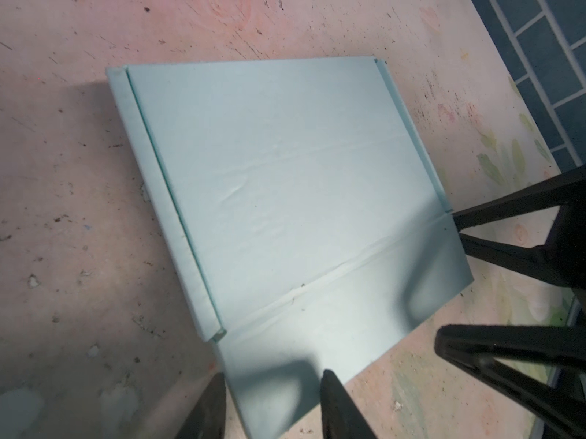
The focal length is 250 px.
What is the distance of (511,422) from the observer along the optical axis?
21.6 centimetres

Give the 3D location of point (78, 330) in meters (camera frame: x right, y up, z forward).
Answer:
(-0.091, -0.043, 0.093)

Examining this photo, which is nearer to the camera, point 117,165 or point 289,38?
point 117,165

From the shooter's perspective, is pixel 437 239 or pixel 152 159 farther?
pixel 437 239

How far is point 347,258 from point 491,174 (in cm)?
29.2

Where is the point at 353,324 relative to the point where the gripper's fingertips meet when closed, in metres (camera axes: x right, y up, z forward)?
(0.036, 0.014, 0.020)

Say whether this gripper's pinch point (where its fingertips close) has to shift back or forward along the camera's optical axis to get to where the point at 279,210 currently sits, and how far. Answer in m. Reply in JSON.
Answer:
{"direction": "forward", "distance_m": 0.019}

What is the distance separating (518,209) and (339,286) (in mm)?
117

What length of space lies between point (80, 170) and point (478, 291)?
313 millimetres

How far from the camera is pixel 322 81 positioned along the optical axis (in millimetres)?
145

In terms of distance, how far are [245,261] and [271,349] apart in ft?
0.106

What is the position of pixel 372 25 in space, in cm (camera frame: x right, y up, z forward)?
(7.8, 18.3, 27.4)

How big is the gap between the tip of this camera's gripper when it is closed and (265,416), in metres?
0.010

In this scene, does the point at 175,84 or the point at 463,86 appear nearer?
the point at 175,84

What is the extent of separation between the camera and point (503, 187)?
1.061 ft

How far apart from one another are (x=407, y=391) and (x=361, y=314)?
0.102 meters

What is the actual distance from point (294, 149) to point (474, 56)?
40.1 centimetres

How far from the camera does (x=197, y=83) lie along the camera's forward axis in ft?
0.349

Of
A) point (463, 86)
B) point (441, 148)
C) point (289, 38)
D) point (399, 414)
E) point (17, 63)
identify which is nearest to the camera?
point (17, 63)

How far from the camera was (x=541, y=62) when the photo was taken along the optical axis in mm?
460

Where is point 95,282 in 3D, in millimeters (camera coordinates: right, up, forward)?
(-88, -26, 101)

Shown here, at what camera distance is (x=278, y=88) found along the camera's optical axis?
0.423ft

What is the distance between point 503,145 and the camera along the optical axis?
0.352m

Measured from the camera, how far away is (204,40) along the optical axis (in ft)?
0.544

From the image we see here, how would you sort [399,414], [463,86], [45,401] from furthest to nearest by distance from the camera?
[463,86] → [399,414] → [45,401]

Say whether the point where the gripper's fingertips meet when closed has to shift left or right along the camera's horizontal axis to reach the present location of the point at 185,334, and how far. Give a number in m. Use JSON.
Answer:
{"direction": "left", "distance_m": 0.043}

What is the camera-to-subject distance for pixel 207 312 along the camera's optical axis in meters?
0.083
